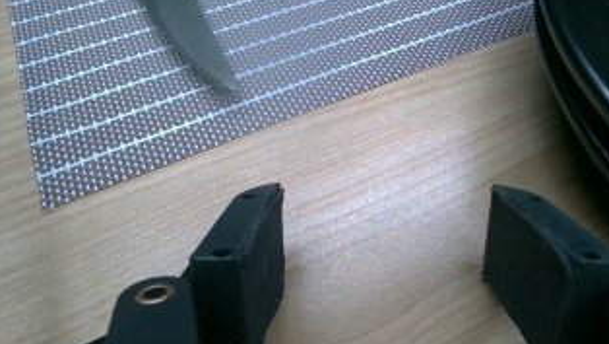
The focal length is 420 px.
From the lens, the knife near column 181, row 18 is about 16.1 cm away.
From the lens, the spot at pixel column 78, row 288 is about 11.0 cm away.
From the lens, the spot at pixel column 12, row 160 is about 13.4 cm away.
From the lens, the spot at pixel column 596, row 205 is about 11.2 cm away.
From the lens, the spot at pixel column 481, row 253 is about 10.7 cm away.
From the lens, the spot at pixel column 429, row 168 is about 12.2 cm away.
